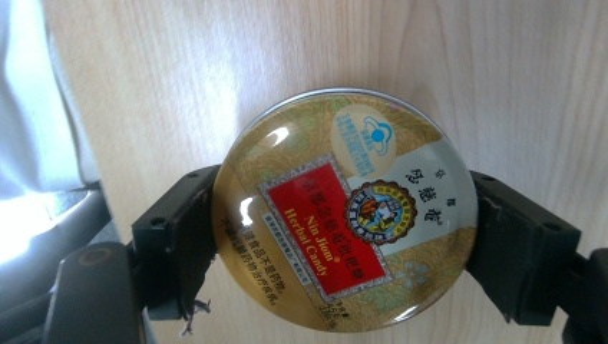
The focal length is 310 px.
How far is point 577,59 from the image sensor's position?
0.10 meters

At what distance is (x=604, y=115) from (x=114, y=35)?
168mm

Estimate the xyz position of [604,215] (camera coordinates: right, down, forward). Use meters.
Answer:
(0.111, 0.016, 0.115)

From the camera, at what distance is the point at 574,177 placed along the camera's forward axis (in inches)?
4.36

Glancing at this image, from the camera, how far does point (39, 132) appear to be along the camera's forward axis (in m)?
0.19

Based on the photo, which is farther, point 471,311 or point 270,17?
point 471,311

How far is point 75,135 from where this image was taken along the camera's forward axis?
0.19 meters

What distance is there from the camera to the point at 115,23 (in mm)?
106

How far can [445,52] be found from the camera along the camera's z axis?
0.329 feet

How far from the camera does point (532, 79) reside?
0.331 feet

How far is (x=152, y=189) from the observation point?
128 millimetres

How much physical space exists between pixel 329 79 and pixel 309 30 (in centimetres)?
1.7

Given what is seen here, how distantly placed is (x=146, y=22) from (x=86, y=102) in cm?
4.0

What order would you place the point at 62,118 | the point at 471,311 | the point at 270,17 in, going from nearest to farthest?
the point at 270,17
the point at 471,311
the point at 62,118

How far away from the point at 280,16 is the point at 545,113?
9.4 centimetres

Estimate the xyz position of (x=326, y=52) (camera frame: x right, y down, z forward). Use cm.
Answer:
(0.8, -4.0, 10.4)

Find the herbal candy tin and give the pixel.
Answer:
(343, 208)

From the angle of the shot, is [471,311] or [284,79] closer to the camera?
[284,79]
